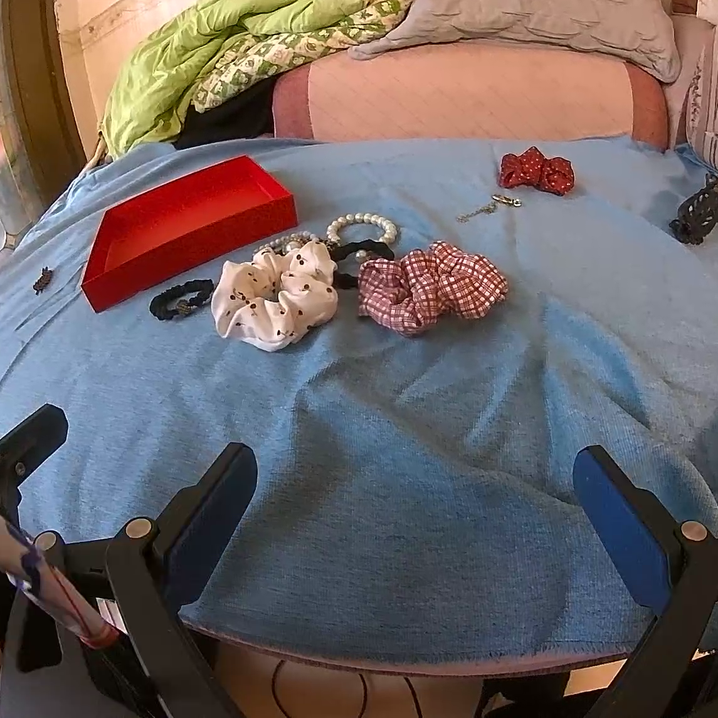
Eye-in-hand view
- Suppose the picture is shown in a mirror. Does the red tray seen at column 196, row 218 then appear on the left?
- no
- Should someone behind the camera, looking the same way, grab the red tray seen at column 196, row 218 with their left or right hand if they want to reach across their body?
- right
